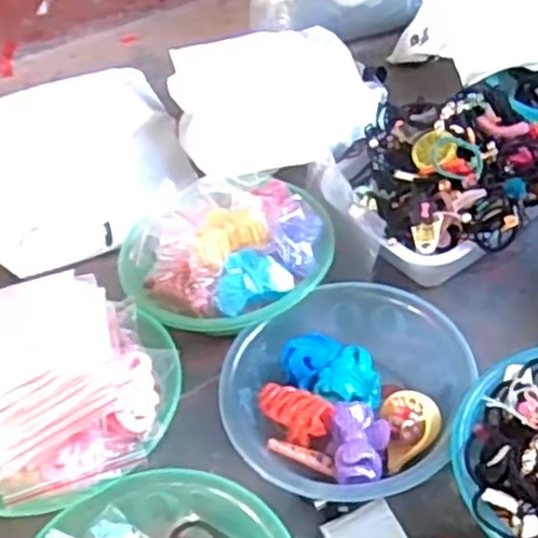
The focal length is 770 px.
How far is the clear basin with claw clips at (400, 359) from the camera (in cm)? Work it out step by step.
Opposite edges: (219, 377), (478, 375)
Actual span ≈ 25.4 cm
Apparent span = √((478 - 219)² + (377 - 375)²) = 259 px
Distance from the camera = focal length · actual span / apparent span = 770 · 25.4 / 259 = 75.5 cm
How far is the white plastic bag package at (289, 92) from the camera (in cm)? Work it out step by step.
Opposite edges: (178, 132), (385, 91)
Actual span ≈ 29.1 cm
Apparent span = √((385 - 178)² + (132 - 91)²) = 211 px
Distance from the camera = focal length · actual span / apparent span = 770 · 29.1 / 211 = 106.2 cm
